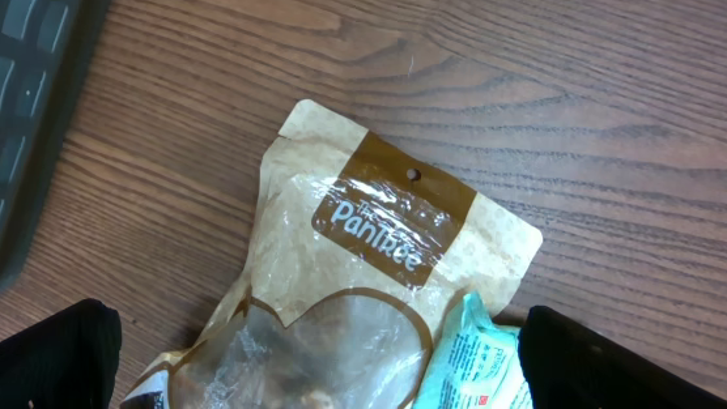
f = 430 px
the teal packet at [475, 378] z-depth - 205 millimeters.
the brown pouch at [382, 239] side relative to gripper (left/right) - Right.
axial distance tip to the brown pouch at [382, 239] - 114 millimeters.
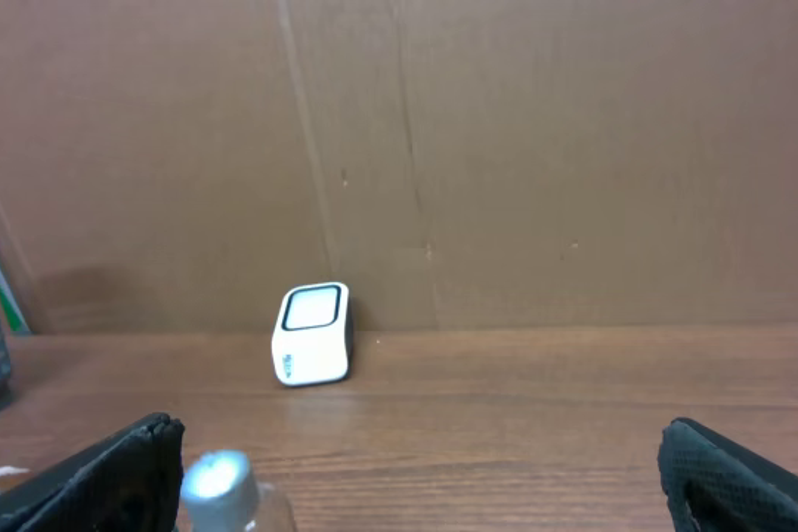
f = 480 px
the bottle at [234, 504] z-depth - 216 millimeters.
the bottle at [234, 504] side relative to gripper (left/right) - Left.
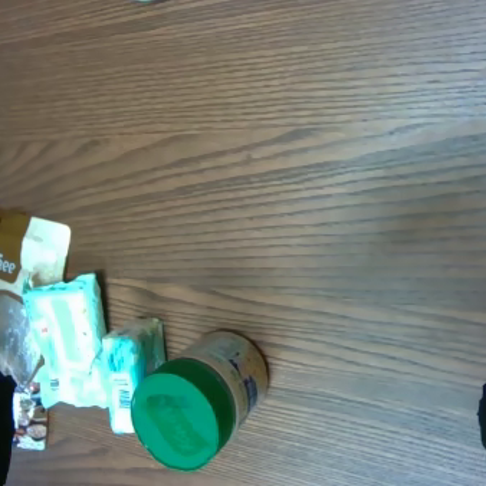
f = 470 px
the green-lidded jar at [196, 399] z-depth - 285 millimeters.
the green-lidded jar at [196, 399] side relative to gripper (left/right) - Left.
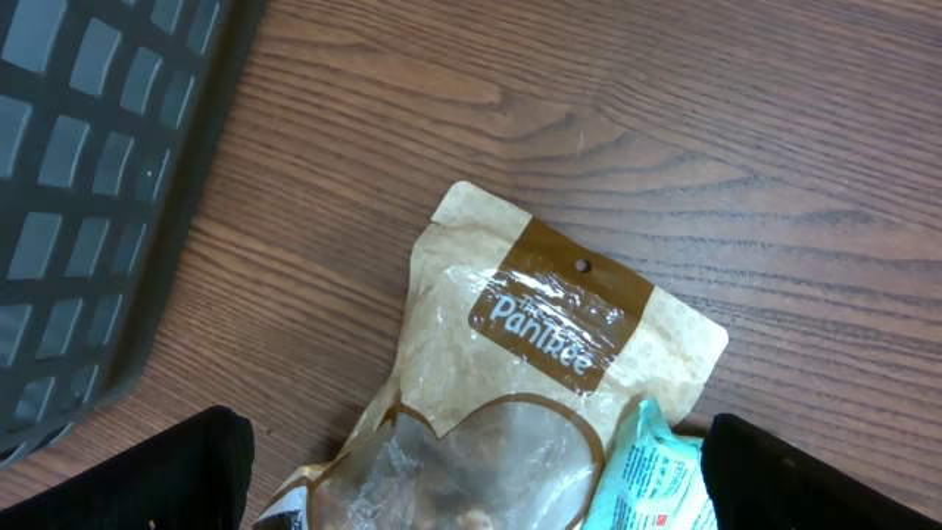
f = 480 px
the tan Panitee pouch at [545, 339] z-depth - 223 millimeters.
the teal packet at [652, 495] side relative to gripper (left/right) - Right.
